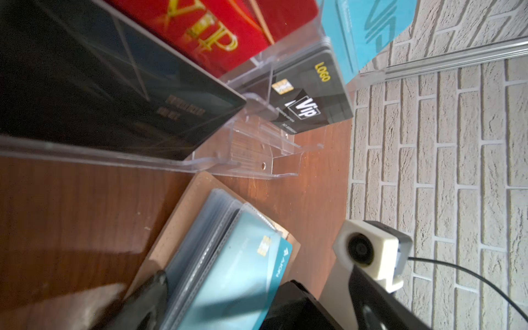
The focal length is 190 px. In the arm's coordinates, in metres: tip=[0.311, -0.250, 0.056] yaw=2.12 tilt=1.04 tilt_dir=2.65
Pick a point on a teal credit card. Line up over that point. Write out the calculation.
Teal credit card: pixel (228, 271)
Where the gripper would land: (232, 269)
Error right in the picture ≈ -0.001 m
Error up in the picture ≈ 0.000 m
Picture right, in the arm's axes = (cos(yaw), sin(yaw)) = (cos(2.12), sin(2.12)) = (-0.522, 0.853)
Picture up, in the arm's axes = (-sin(yaw), cos(yaw)) = (-0.853, -0.522)
Move = error right · picture right + error up · picture up = -0.001 · (-0.522, 0.853) + 0.000 · (-0.853, -0.522) = (0.001, -0.001) m
Goal = tip + move = (0.311, -0.250) + (0.001, -0.001) = (0.312, -0.251) m
Distance to move = √(0.001² + (-0.001)²) = 0.001 m
Lined up before the move (within 0.02 m)? 0.001 < 0.02, so yes
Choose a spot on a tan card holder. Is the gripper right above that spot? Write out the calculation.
Tan card holder: pixel (176, 228)
Where the gripper would land: (232, 269)
Error right in the picture ≈ -0.018 m
Error up in the picture ≈ 0.023 m
Picture right, in the arm's axes = (cos(yaw), sin(yaw)) = (cos(2.12), sin(2.12)) = (-0.522, 0.853)
Picture up, in the arm's axes = (-sin(yaw), cos(yaw)) = (-0.853, -0.522)
Move = error right · picture right + error up · picture up = -0.018 · (-0.522, 0.853) + 0.023 · (-0.853, -0.522) = (-0.010, -0.027) m
Goal = tip + move = (0.311, -0.250) + (-0.010, -0.027) = (0.301, -0.277) m
Distance to move = √((-0.010)² + (-0.027)²) = 0.029 m
Lined up (within 0.02 m)? 0.029 ≥ 0.02, so no
